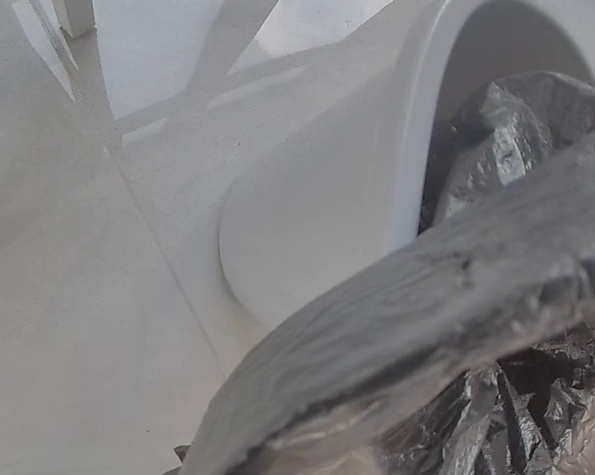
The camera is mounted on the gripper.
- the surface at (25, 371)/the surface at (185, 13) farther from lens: surface at (185, 13)
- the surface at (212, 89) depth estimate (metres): 0.298
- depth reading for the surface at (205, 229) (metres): 0.297
